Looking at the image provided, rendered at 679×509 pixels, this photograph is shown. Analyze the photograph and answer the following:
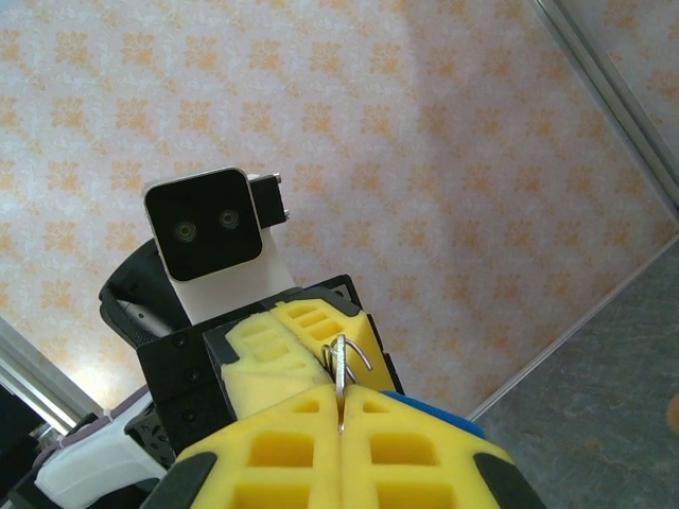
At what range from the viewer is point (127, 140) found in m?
0.63

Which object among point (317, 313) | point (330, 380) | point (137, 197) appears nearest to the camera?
point (330, 380)

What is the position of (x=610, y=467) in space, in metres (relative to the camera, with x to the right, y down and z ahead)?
(0.299, 0.242, 0.461)

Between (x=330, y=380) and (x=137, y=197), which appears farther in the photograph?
(x=137, y=197)

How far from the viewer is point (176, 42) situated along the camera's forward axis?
619 millimetres

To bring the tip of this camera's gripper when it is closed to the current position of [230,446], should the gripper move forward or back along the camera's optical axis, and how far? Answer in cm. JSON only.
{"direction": "back", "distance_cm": 2.7}

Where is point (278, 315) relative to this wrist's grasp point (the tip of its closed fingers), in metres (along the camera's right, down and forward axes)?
(-0.025, -0.011, 0.064)

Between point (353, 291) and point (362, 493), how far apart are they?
15.7 cm

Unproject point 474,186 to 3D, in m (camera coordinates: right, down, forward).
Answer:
(0.221, -0.110, 0.699)

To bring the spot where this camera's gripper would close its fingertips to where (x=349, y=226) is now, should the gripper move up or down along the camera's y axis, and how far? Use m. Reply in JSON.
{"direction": "up", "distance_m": 0.076}

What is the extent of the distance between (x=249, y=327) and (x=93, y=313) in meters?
0.64

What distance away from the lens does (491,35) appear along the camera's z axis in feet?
2.18

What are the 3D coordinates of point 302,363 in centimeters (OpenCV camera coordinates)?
(-1.2, 3.2, 11.9)

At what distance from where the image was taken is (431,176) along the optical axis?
0.69m

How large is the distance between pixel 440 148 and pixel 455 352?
1.169 ft

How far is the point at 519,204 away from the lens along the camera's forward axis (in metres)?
0.71

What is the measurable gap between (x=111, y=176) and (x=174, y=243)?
565mm

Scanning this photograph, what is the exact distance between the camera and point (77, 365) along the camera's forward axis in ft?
2.21

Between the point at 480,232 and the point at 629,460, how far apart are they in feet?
1.24

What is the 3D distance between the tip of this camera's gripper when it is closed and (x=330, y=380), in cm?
1.6

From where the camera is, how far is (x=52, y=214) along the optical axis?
25.10 inches

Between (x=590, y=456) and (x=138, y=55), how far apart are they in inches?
32.09

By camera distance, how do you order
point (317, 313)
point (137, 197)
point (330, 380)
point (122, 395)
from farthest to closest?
point (122, 395), point (137, 197), point (317, 313), point (330, 380)

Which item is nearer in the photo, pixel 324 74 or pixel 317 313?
pixel 317 313

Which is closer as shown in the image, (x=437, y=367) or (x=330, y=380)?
(x=330, y=380)

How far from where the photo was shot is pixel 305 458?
7.3 cm

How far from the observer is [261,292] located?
0.635 feet
